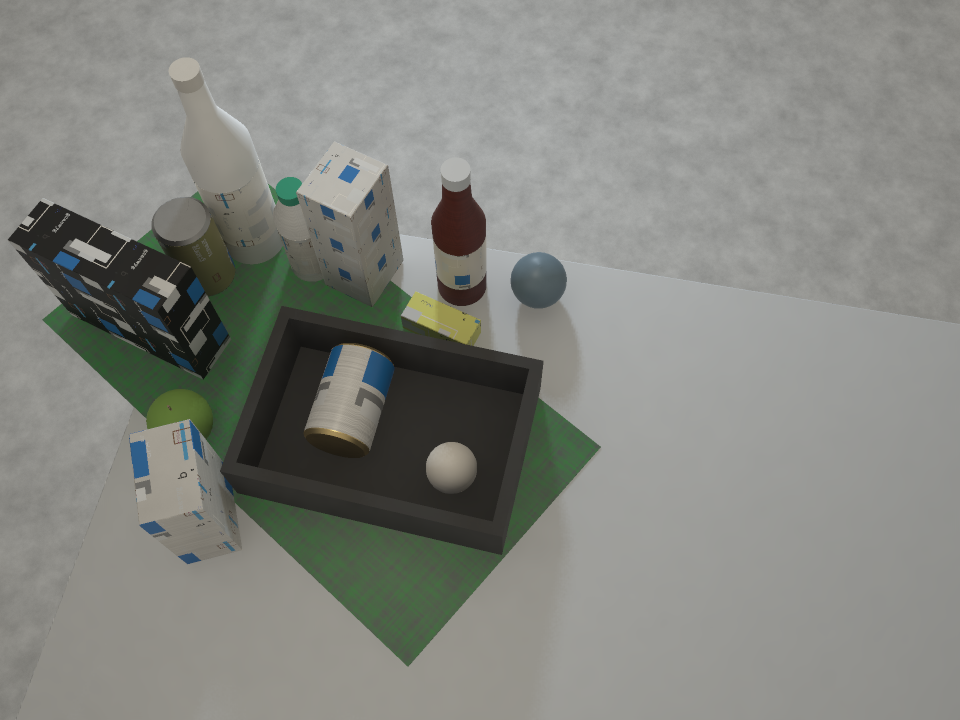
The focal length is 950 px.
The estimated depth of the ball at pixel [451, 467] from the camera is 0.996 m.
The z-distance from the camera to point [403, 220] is 2.168 m.
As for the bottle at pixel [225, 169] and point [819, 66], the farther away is point [819, 66].
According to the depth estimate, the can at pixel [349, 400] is 1.010 m from the camera.
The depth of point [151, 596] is 1.001 m.
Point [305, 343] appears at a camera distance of 1.108 m.
